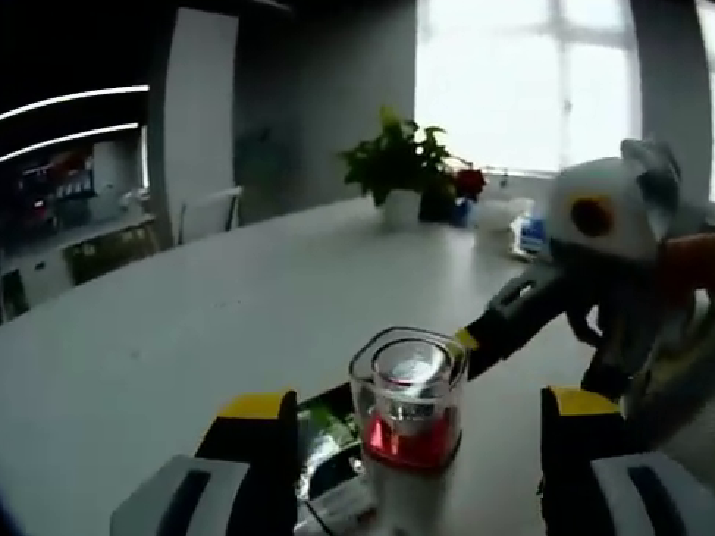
Distance from the potted plant at pixel [401, 163] to the white table at pixel [159, 339]?
About 77.2 cm.
Along the viewing direction, how far away is the potted plant at pixel [401, 163]?
It's about 88.0 cm away.
Which is farther out, the white bottle at pixel [408, 464] or the surface at [291, 46]?
I think the surface at [291, 46].
Tell me how much more distant the surface at [564, 46] is than the surface at [398, 361].
Looks like 125.1 cm.
So is the white table at pixel [159, 339] further from the camera than 30 cm, would you say?
Yes
how far is it the surface at [398, 361] to the white bottle at pixel [408, 464]
approx 4.3 cm
Which one is farther, camera-wise: the surface at [325, 129] or the surface at [156, 332]?
the surface at [325, 129]
From the camera's point of view, is the surface at [339, 124] or the surface at [361, 241] farther away?
It would be the surface at [339, 124].
